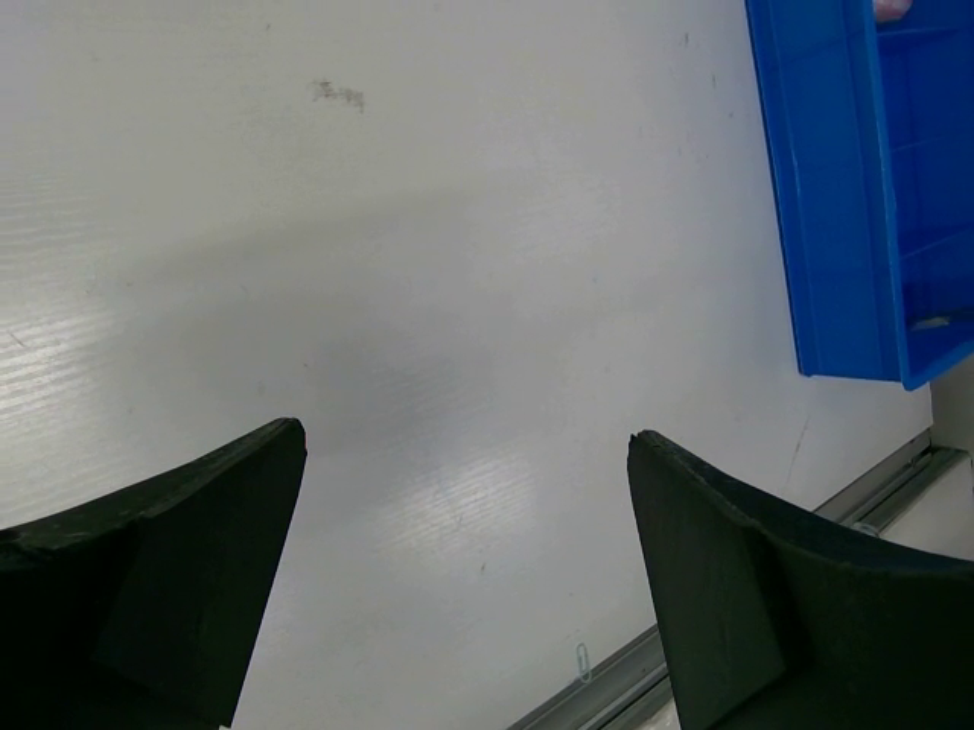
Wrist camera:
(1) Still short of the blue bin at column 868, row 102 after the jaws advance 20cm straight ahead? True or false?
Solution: true
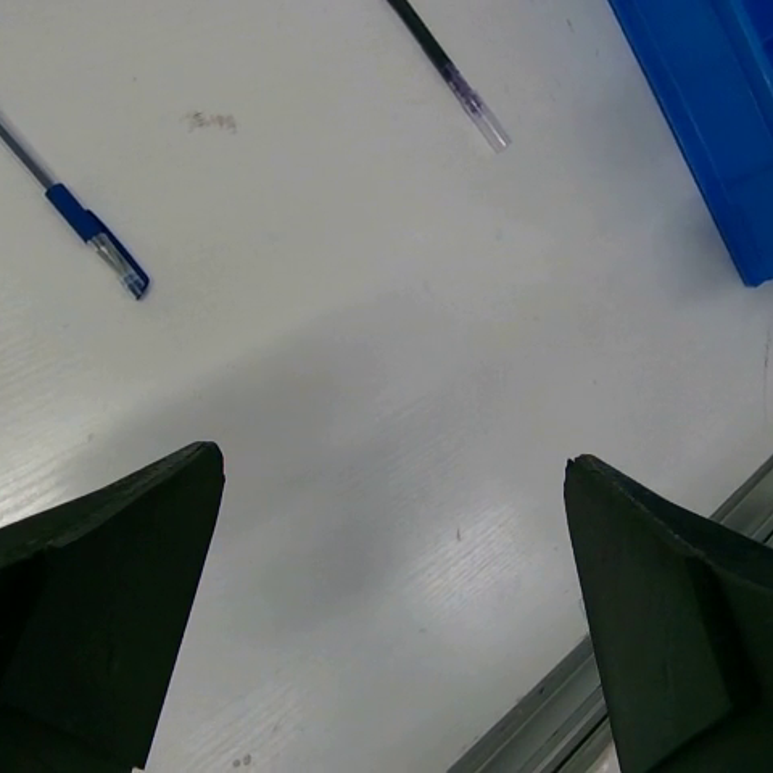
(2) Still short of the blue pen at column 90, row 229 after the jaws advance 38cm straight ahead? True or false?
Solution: false
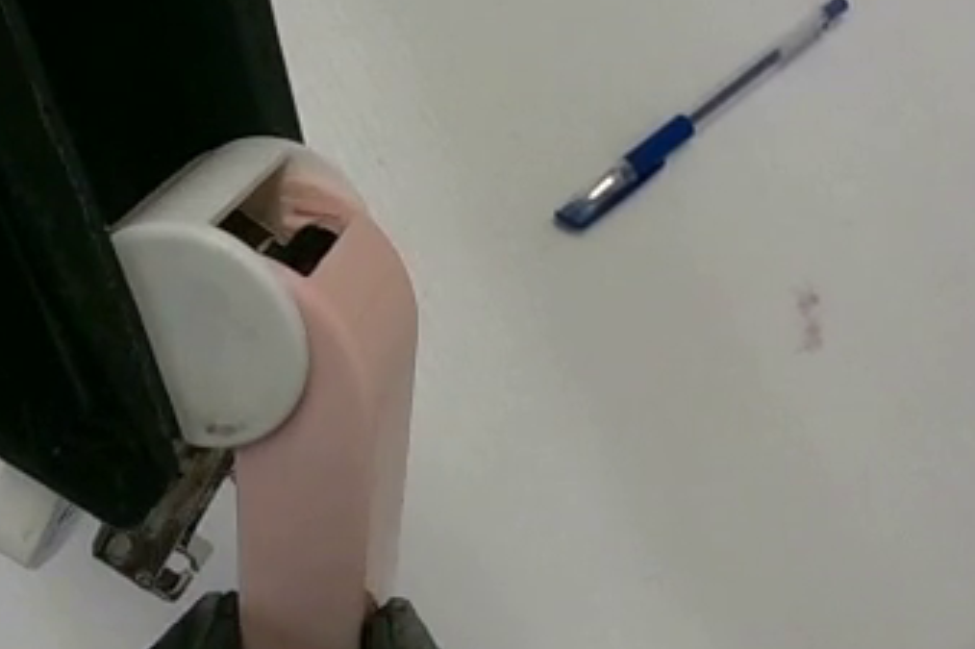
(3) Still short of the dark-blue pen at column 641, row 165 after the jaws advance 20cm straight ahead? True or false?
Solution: true
